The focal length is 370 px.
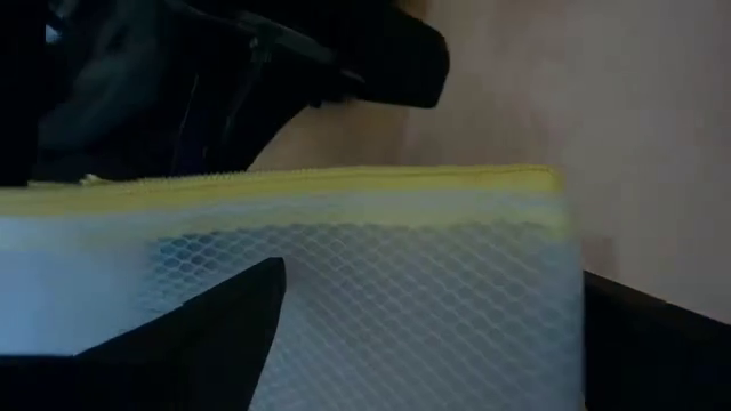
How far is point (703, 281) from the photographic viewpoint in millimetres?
100

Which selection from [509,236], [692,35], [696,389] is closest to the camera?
[696,389]

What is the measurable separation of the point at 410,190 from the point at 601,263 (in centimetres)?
6.8

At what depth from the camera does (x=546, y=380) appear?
90 mm

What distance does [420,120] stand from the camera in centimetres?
18.5

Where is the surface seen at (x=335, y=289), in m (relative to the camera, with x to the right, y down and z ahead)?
(-0.009, 0.023, 0.106)

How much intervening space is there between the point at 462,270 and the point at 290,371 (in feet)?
0.197

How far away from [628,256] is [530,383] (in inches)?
2.08

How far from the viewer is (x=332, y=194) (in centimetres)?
10.2

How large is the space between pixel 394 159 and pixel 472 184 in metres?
0.092

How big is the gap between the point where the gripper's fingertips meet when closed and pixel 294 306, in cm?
3.4

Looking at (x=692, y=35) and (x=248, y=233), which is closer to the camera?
(x=248, y=233)

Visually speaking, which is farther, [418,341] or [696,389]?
[418,341]

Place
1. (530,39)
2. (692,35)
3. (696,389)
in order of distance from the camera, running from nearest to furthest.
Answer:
(696,389) < (692,35) < (530,39)

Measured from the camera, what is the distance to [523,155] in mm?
146

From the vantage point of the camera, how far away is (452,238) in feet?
0.315

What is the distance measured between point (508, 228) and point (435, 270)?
2.1 centimetres

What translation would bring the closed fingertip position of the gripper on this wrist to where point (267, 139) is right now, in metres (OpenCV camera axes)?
(-0.045, -0.043, 0.020)

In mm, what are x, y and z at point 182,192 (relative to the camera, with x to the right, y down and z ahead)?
(-52, -5, 104)

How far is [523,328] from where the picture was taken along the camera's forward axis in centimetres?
9.1

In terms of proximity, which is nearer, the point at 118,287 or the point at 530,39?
the point at 118,287

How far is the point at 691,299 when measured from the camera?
0.100 m

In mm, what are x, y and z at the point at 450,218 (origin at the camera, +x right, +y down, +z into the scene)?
(21, 2, 96)

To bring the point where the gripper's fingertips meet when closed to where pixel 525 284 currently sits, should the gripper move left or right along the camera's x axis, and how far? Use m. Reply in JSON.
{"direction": "right", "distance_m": 0.029}

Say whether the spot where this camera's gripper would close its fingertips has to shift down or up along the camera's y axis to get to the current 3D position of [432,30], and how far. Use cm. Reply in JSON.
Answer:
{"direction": "up", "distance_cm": 8.0}

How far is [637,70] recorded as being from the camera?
13.8cm

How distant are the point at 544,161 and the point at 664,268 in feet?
0.173
